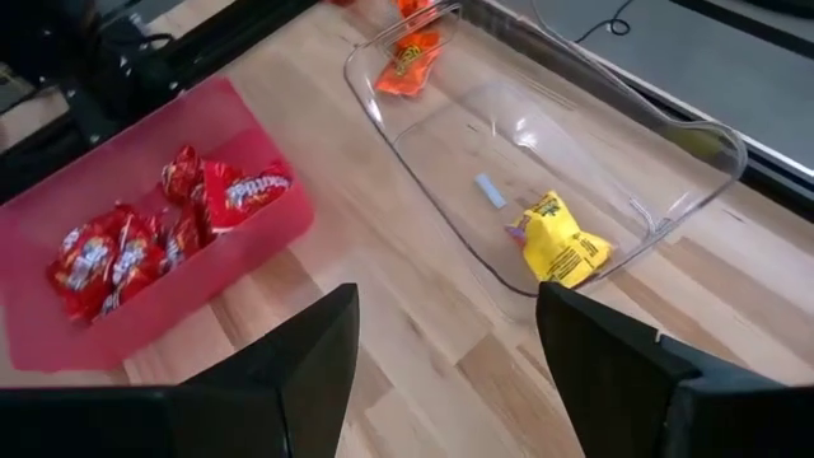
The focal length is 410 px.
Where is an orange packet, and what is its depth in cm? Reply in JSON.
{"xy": [405, 74], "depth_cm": 44.0}
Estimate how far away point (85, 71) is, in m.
0.438
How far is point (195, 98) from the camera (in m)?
0.418
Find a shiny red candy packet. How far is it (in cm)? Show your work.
Position in the image: (182, 172)
Opposite edges: (164, 195), (198, 159)
Apparent size = sqrt((198 - 164)**2 + (195 - 159)**2) = 50 px
Actual size ~ 5.1 cm
Distance = focal length * actual size / apparent size = 410 * 5.1 / 50 = 41.8 cm
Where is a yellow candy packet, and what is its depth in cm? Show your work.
Position in the image: (566, 252)
Opposite edges: (528, 208), (587, 276)
Apparent size = sqrt((587 - 528)**2 + (276 - 208)**2) = 90 px
Actual size ~ 6.8 cm
Distance = focal length * actual size / apparent size = 410 * 6.8 / 90 = 31.0 cm
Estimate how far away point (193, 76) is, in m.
0.511
